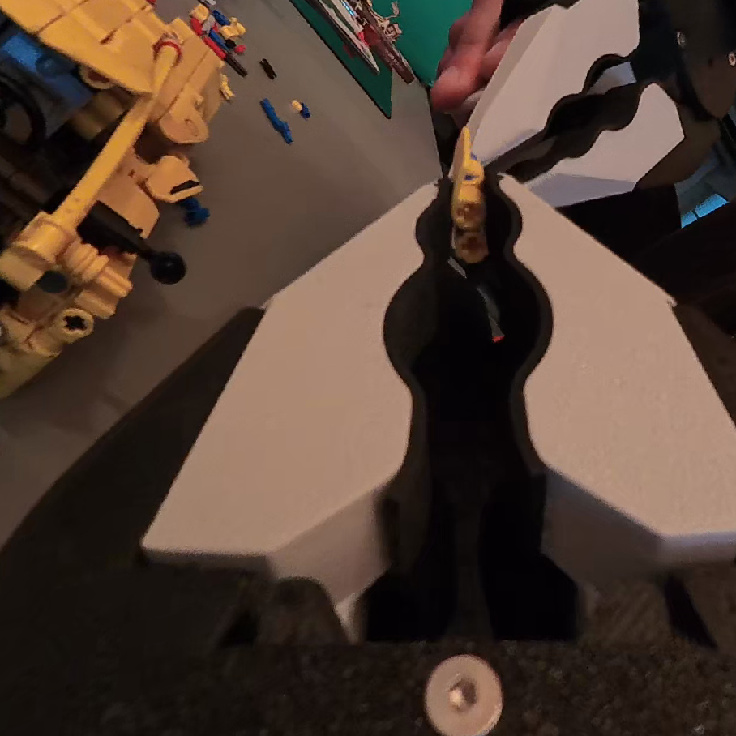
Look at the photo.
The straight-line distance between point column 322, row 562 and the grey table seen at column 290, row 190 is 0.337m.
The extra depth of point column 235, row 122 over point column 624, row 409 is 0.293m.
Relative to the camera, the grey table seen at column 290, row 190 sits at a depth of 0.382m.
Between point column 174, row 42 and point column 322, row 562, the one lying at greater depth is point column 174, row 42.
